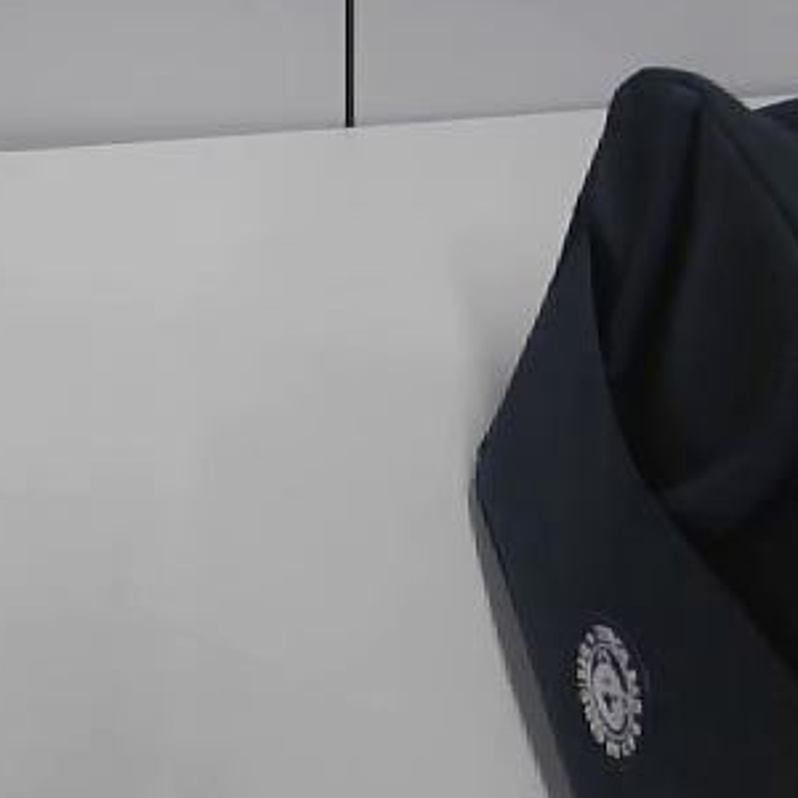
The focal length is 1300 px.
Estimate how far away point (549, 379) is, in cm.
42.8
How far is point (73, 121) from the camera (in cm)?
71.3
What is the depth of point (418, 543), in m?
0.462
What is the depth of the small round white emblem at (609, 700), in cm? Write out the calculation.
True size ≈ 3.5 cm
Opposite edges: (609, 626), (609, 756)
Size in the image = 756 − 626 = 130 px
Distance from the camera = focal length × true size / size in the image = 1300 × 3.5 / 130 = 35.0 cm
